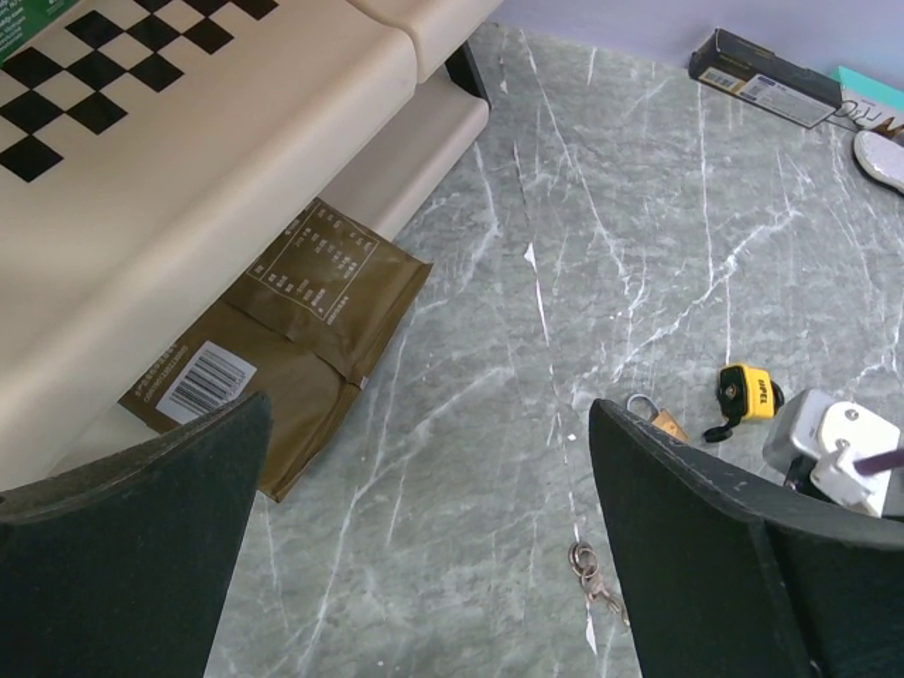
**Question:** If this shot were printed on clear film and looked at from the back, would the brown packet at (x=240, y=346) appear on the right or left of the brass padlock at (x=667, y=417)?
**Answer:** Right

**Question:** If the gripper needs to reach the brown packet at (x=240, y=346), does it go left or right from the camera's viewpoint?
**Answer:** Left

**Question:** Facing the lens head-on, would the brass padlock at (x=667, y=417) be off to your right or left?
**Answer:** Left

